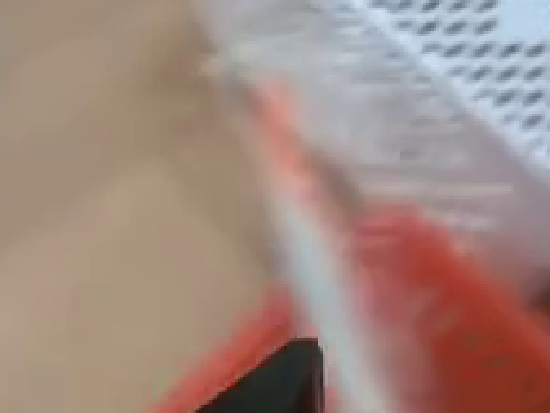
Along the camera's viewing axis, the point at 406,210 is 18.1 centimetres out.
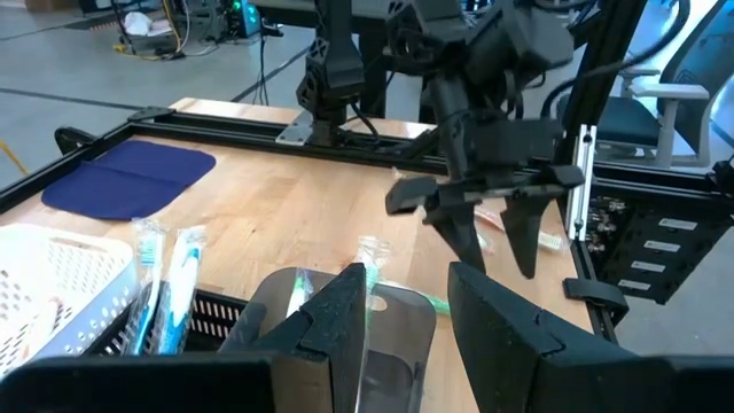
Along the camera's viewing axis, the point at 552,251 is 44.0 centimetres out.
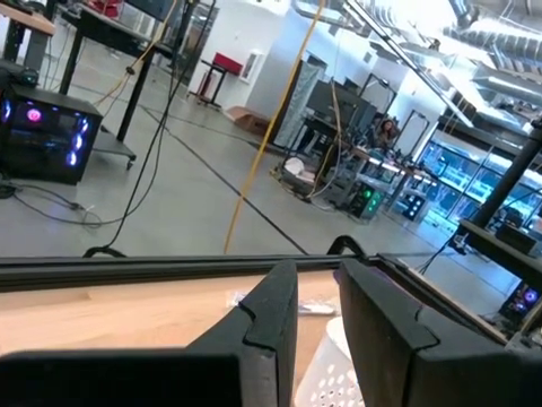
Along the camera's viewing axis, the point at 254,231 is 298.6 centimetres out.
